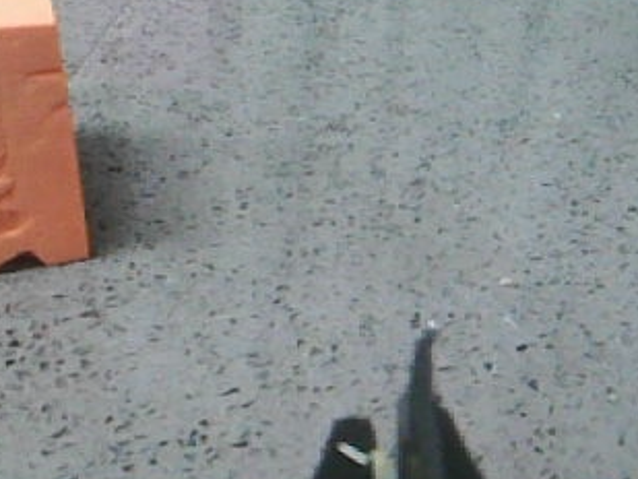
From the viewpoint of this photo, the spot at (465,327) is 22.1 cm away.
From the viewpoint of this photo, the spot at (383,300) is 22.9 cm away.
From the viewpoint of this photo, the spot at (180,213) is 25.5 cm away.
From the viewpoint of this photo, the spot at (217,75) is 31.9 cm away.
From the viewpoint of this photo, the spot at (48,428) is 19.6 cm away.
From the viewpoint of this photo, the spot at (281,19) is 35.7 cm away.
